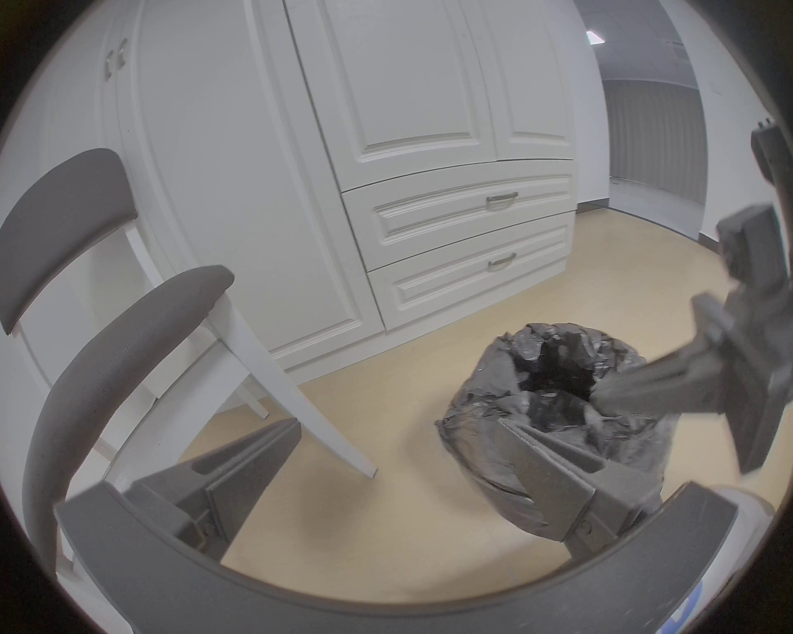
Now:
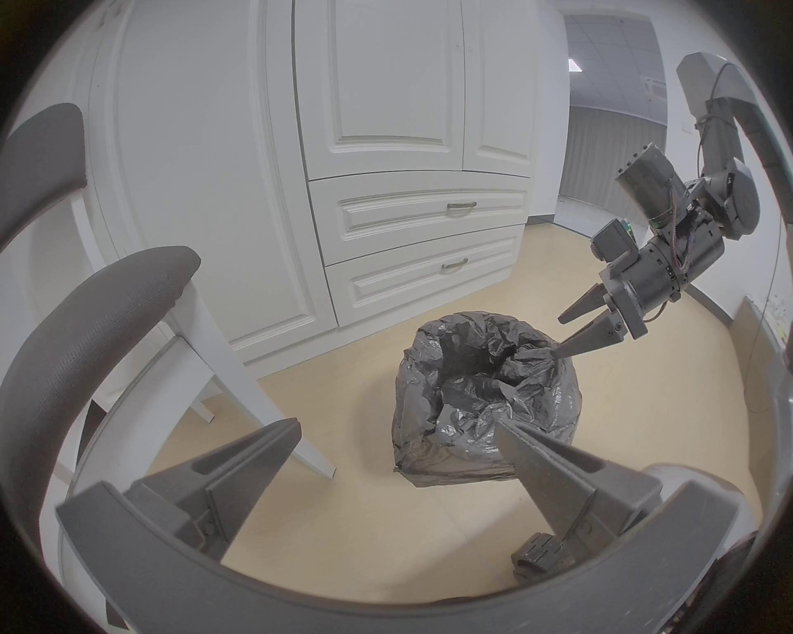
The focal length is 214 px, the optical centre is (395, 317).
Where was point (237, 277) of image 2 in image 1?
[286, 288]
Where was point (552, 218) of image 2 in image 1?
[606, 202]
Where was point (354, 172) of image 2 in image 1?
[385, 178]
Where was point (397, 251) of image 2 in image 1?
[438, 251]
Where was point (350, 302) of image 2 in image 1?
[395, 305]
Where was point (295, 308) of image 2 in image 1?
[342, 313]
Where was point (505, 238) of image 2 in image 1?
[554, 227]
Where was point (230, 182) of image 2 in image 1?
[270, 203]
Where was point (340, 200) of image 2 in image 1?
[375, 207]
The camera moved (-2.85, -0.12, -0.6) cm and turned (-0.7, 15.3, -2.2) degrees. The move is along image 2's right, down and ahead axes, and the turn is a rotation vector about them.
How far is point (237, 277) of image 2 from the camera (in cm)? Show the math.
Match in image 1: (286, 288)
Lens distortion: too large to triangulate
Estimated depth ≈ 36.8 cm
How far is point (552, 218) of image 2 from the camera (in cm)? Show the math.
Match in image 1: (606, 202)
Lens distortion: too large to triangulate
Estimated depth ≈ 187.8 cm
